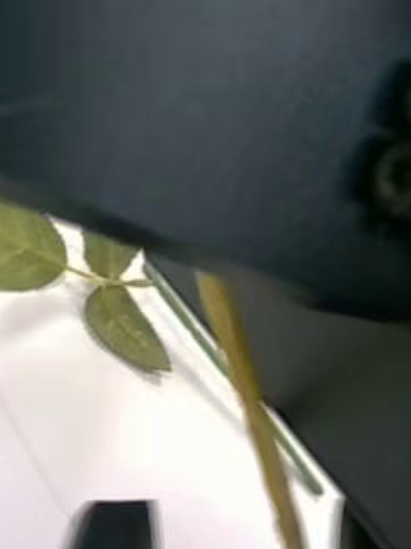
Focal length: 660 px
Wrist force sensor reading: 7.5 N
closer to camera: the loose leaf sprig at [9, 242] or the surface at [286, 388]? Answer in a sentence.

The surface at [286, 388] is in front.

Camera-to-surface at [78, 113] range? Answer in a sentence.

I'd estimate 1.6 inches.

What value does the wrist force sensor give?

The wrist force sensor reads 7.5 N.

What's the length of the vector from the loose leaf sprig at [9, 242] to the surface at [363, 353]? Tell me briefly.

Somewhere around 10.4 inches.

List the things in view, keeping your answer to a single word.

Leaves

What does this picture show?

A close view past a large dark shape shows green leaves, a green stem and a brownish stick-like piece over a white surface.

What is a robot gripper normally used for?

It is used to grasp and hold objects.

